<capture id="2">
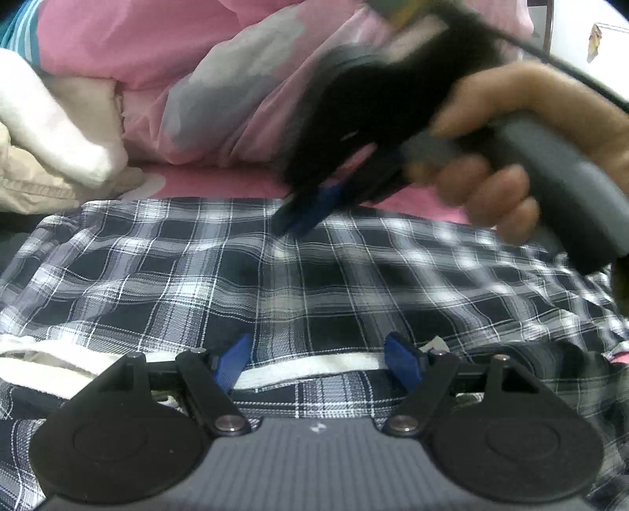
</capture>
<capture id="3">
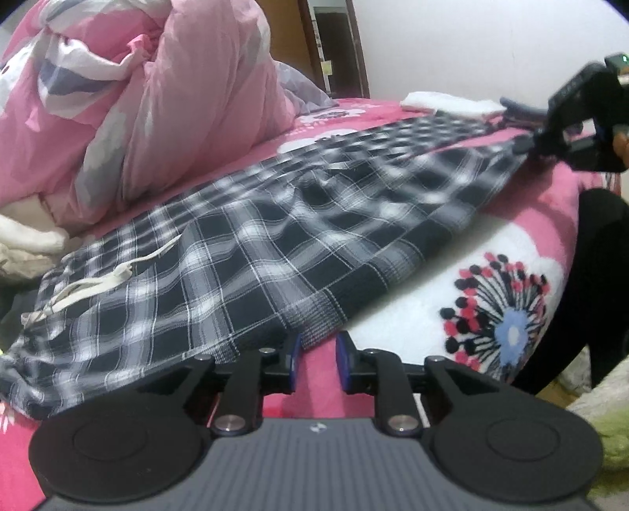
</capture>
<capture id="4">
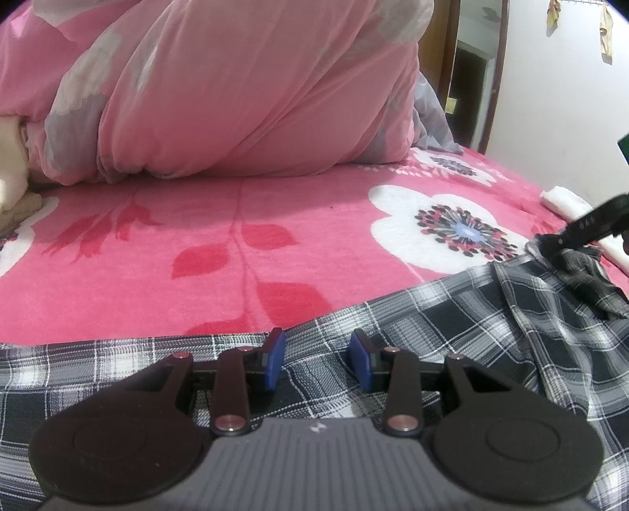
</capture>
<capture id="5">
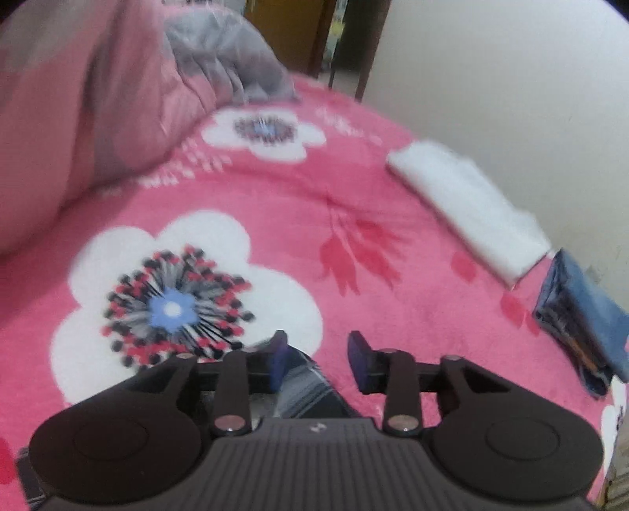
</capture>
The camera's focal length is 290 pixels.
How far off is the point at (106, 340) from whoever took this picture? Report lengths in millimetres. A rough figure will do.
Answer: 185 mm.
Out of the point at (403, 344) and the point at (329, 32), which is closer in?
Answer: The point at (403, 344).
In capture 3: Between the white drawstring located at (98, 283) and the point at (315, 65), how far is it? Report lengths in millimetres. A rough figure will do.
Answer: 3104 mm.
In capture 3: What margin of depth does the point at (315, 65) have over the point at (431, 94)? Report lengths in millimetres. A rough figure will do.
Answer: 1739 mm.
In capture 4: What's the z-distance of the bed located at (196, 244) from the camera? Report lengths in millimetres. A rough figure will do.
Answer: 231 mm.
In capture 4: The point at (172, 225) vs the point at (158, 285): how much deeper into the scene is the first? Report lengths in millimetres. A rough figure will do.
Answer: 67 mm.
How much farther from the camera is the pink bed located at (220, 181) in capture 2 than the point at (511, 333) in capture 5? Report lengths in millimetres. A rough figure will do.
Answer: 64 mm.
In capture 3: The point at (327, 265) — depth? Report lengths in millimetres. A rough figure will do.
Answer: 226 mm.
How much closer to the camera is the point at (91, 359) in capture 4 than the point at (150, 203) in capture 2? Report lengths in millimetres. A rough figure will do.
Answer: 147 mm.
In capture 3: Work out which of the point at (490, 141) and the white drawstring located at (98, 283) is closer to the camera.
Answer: The white drawstring located at (98, 283).
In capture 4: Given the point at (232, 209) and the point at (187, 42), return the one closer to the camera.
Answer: The point at (187, 42).
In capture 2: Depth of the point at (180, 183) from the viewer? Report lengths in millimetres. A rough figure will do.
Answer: 325 mm.
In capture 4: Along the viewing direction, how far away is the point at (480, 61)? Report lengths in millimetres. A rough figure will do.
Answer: 2263 mm.
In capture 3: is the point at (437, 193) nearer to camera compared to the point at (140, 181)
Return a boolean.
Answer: True
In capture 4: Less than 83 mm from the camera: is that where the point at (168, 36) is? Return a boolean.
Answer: False
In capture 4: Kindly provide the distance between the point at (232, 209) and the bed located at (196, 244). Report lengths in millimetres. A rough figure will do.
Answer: 70 mm.
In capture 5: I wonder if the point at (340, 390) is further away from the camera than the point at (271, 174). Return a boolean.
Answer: False
